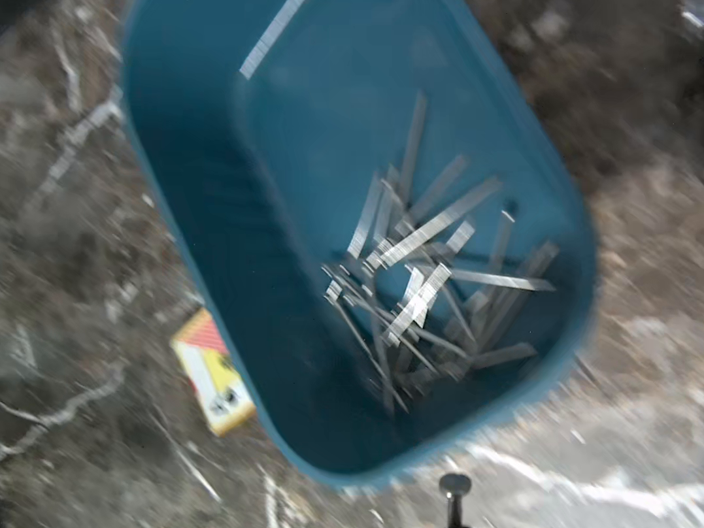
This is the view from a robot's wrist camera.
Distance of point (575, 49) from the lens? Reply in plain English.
Its depth is about 181 millimetres.
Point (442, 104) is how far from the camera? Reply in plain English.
About 217 millimetres from the camera.
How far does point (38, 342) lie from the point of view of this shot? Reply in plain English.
478 millimetres from the camera.
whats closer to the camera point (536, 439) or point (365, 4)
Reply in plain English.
That's point (536, 439).
